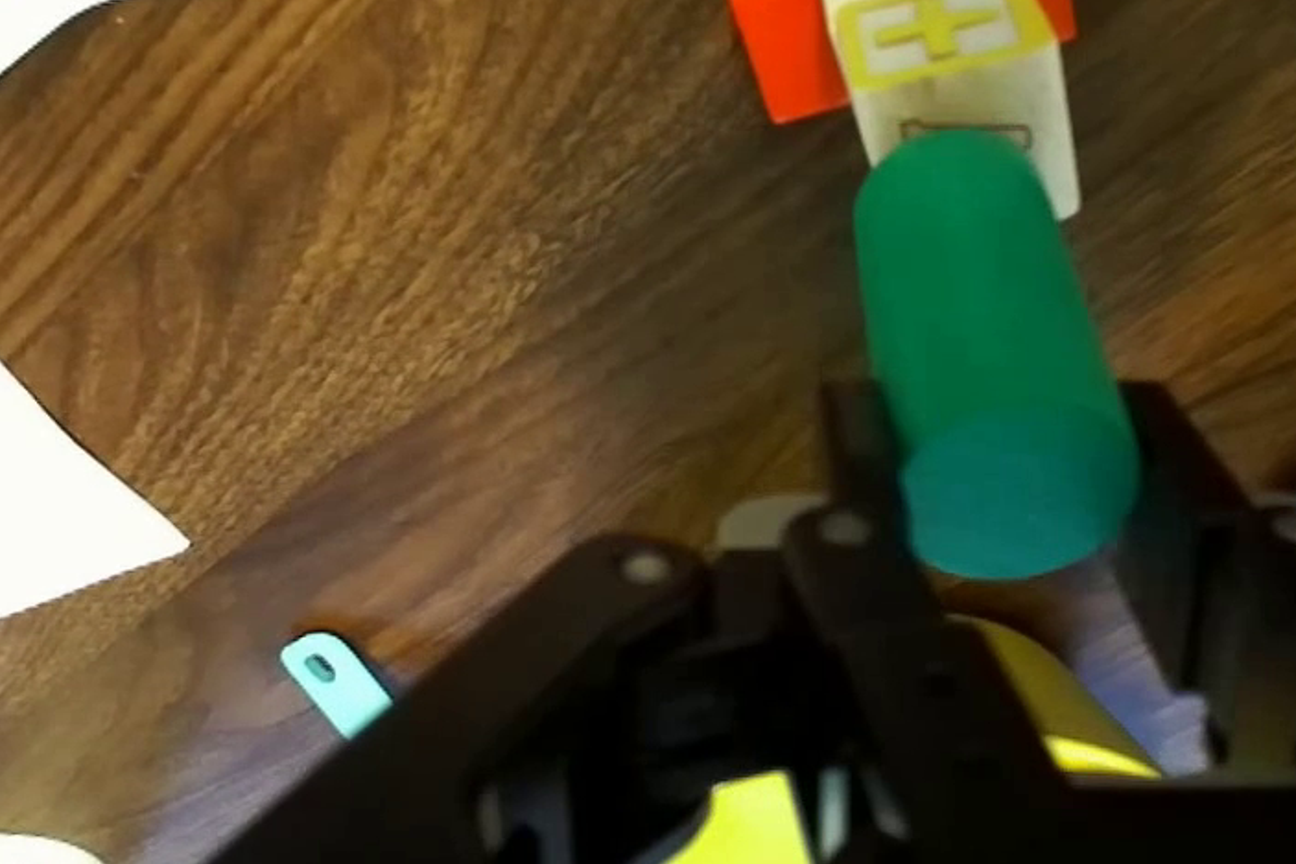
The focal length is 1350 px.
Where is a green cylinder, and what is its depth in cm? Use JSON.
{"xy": [992, 371], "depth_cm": 15.3}
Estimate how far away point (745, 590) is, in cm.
12.5
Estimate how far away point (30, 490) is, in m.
0.358
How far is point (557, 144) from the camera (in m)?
0.297
